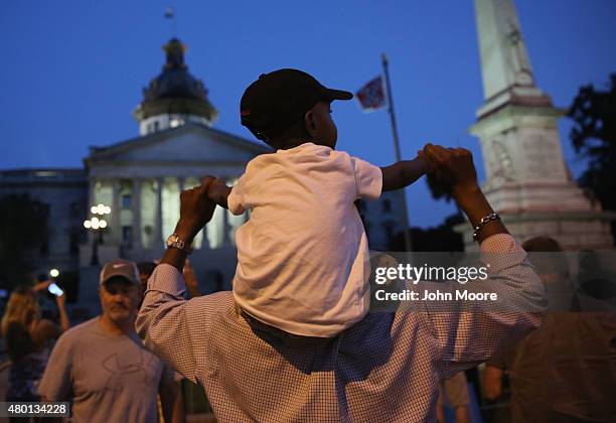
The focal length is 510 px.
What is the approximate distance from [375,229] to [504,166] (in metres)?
52.8

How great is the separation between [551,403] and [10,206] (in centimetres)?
5270

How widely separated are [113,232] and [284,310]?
50832 millimetres

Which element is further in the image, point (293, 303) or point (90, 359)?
point (90, 359)

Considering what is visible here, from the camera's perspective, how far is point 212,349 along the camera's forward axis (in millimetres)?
1585

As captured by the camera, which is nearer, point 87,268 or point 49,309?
point 49,309

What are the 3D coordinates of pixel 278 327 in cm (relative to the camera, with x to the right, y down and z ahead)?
(-8, 31, 137)

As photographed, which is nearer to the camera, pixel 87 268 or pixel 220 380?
pixel 220 380

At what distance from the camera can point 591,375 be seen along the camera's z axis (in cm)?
275

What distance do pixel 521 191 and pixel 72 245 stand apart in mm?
52022

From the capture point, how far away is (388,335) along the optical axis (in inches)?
56.5

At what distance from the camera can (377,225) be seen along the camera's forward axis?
226 ft

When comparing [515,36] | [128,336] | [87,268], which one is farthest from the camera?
[87,268]

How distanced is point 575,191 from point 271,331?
15.4 meters

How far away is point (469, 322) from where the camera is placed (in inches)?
58.8

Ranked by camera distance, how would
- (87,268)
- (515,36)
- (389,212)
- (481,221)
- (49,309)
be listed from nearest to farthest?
1. (481,221)
2. (515,36)
3. (49,309)
4. (87,268)
5. (389,212)

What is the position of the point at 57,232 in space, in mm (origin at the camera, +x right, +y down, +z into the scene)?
(-27339, 2255, 55812)

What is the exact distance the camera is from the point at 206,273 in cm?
4406

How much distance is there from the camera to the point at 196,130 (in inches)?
2125

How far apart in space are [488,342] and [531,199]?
1395 cm

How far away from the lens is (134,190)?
52.5 metres

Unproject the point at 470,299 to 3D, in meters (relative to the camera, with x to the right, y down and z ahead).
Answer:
(0.48, 0.26, 1.51)

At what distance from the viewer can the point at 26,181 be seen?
5709 centimetres
